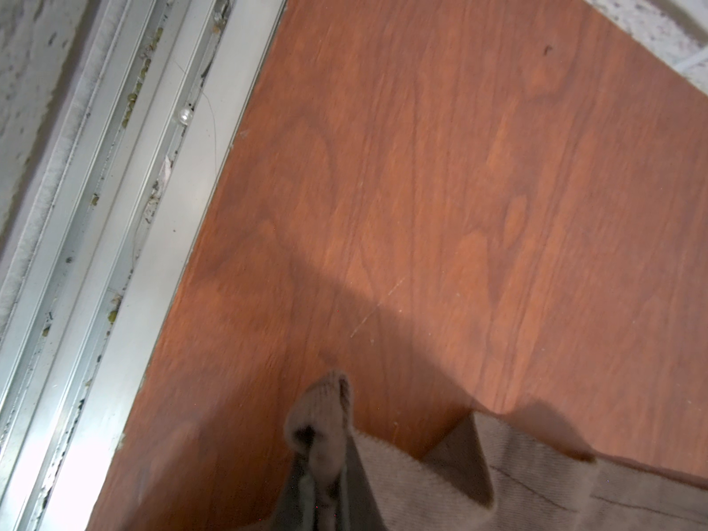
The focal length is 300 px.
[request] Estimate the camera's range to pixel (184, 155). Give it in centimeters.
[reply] Roughly 14.5 centimeters
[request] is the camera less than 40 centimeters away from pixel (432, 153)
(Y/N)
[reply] Y
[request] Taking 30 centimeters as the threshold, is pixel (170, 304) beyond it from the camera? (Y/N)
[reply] N
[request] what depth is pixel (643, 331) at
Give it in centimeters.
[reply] Roughly 20.2 centimeters
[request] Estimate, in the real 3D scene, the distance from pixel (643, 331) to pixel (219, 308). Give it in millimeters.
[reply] Roughly 252 millimeters
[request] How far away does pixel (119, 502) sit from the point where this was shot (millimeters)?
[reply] Roughly 120 millimeters
